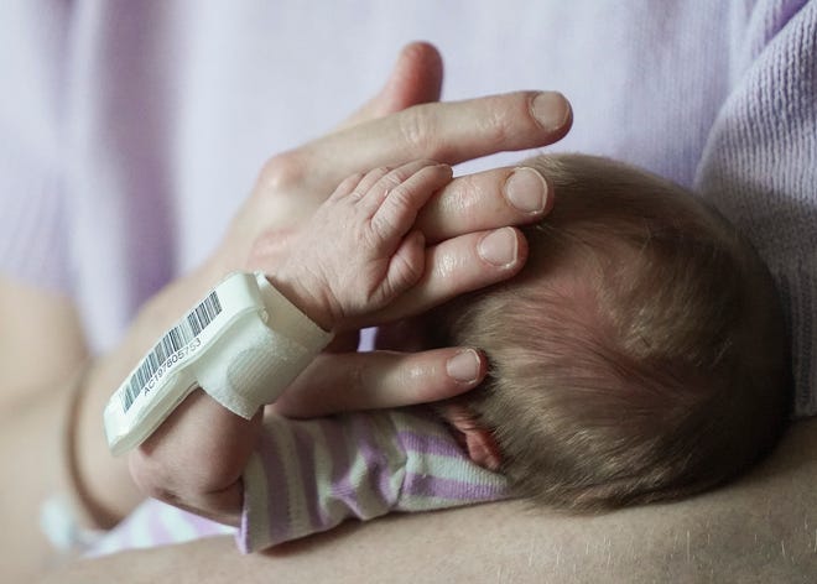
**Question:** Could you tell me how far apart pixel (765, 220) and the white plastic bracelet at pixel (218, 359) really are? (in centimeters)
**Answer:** 17.5 cm

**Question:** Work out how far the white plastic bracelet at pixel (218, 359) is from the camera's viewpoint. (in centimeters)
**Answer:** 42.9 cm

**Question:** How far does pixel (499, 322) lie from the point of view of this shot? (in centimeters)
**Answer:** 44.2 cm

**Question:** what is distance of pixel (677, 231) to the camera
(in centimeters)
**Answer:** 44.2 cm

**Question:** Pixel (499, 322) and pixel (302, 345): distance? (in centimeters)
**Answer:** 5.7 cm

